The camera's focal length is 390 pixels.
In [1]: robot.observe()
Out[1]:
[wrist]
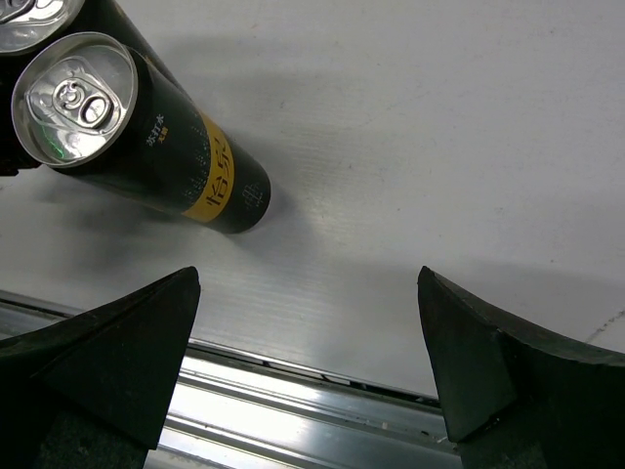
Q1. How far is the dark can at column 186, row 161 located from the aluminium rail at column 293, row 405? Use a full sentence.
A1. In the real scene, the dark can at column 186, row 161 and the aluminium rail at column 293, row 405 are separated by 16.5 cm, point to point.

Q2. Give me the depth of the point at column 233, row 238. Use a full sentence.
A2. The camera sees the point at column 233, row 238 at a depth of 27.6 cm.

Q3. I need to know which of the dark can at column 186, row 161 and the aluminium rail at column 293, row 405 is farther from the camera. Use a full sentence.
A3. Ranking the dark can at column 186, row 161 and the aluminium rail at column 293, row 405 by depth, the farther comes out as the aluminium rail.

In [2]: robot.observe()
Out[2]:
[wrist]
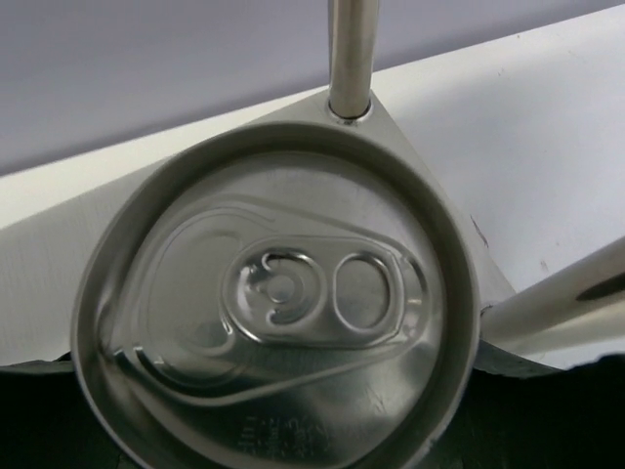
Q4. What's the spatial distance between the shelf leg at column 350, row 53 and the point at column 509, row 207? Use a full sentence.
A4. The segment joining the shelf leg at column 350, row 53 and the point at column 509, row 207 has a length of 16.4 cm.

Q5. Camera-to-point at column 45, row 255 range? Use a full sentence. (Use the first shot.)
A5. The point at column 45, row 255 lies at roughly 30.9 cm from the camera.

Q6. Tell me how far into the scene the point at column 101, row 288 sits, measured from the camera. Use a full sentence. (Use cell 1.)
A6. The point at column 101, row 288 has a depth from the camera of 29.2 cm.

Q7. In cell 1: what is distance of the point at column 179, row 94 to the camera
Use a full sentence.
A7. Along the camera's viewing axis, the point at column 179, row 94 is 16.7 cm out.

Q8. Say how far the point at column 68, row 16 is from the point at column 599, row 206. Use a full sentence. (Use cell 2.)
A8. distance from the point at column 68, row 16 to the point at column 599, row 206 is roughly 37.5 cm

